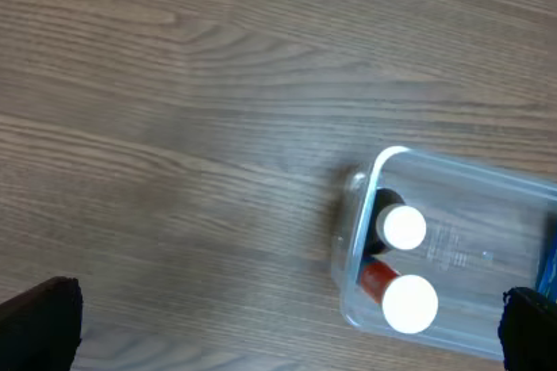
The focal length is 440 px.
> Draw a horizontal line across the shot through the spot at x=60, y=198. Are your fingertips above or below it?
The fingertips appear below the spot at x=60, y=198 in the shot.
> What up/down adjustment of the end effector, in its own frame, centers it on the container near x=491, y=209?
The up/down offset of the container near x=491, y=209 from the tool axis, in the gripper's frame, is 0.168 metres down.
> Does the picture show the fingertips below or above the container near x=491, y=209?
The fingertips appear below the container near x=491, y=209 in the picture.
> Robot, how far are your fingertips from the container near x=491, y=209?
The container near x=491, y=209 lies roughly 0.383 metres from the fingertips.
